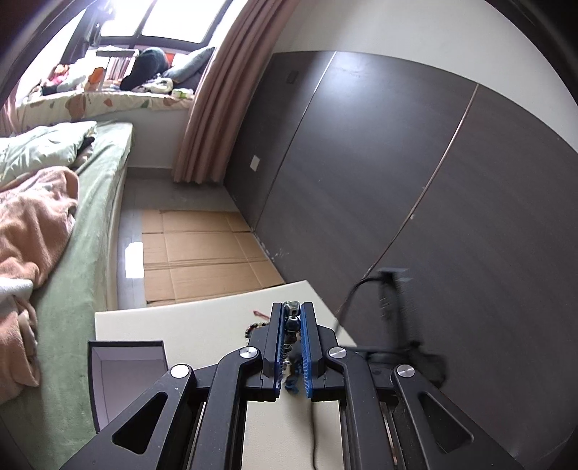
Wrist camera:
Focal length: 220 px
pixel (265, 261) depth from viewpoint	47 in
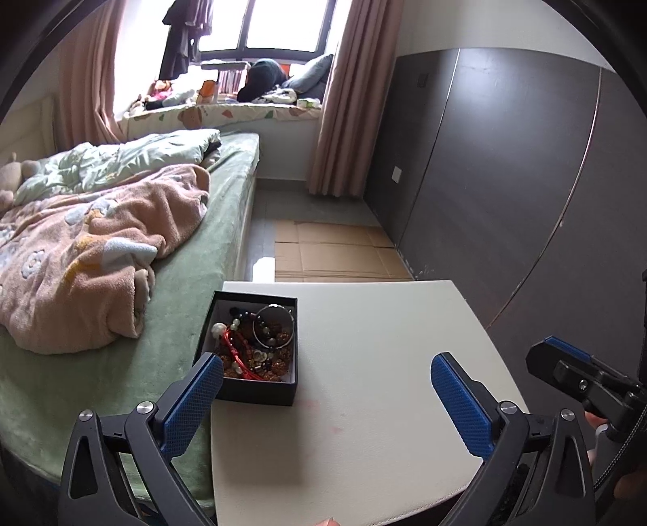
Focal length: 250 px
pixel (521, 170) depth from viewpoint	21 in
